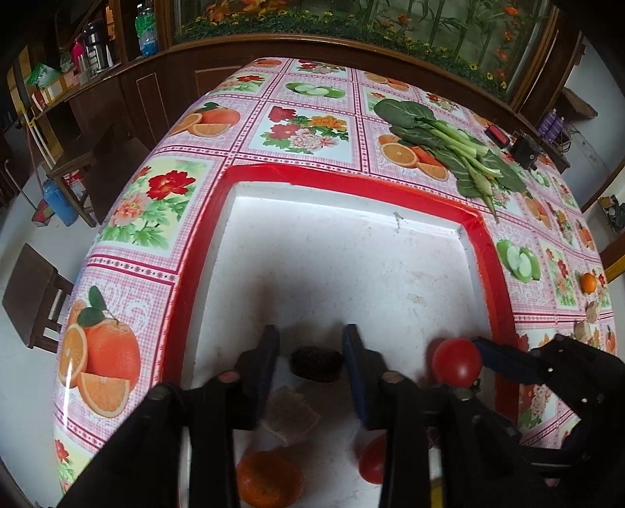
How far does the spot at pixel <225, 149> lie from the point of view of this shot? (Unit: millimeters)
191 millimeters.
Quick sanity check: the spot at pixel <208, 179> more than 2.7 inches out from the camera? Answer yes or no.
Yes.
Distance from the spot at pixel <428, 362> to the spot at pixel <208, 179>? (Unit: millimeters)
208 millimeters.
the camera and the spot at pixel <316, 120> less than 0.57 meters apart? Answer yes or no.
Yes.
